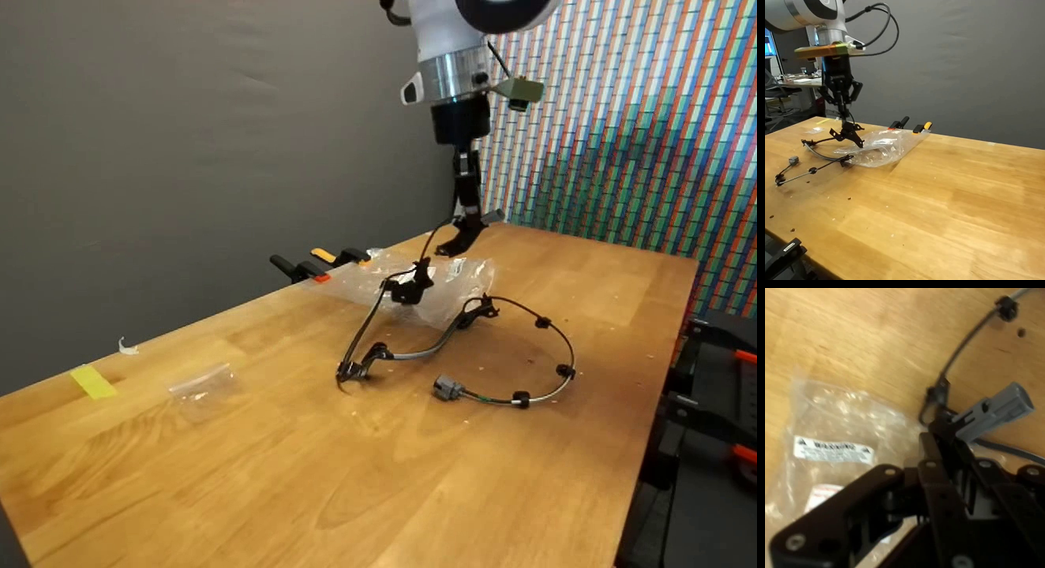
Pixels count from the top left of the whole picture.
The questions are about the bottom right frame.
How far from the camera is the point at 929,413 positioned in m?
0.332

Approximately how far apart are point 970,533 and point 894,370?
0.884ft

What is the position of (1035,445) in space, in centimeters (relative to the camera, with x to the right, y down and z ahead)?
(15.0, 2.0, 33.7)

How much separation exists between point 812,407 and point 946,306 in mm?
191

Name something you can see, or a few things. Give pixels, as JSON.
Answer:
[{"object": "grey connector", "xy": [1001, 413]}]

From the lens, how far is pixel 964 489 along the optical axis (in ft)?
0.474

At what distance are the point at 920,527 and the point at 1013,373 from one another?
10.92 inches

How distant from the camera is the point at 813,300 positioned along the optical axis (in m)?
0.320

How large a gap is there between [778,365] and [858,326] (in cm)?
10.5

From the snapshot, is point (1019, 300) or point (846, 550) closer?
point (846, 550)

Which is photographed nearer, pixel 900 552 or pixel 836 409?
pixel 900 552

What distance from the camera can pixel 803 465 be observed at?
1.119ft

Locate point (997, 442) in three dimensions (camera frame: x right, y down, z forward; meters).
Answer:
(0.108, 0.017, 0.337)

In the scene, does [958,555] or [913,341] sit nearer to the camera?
[958,555]

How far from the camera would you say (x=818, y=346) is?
0.327 metres

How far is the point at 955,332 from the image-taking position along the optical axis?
322 mm

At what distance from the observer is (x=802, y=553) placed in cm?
7.7

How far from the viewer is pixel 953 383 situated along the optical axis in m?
0.329
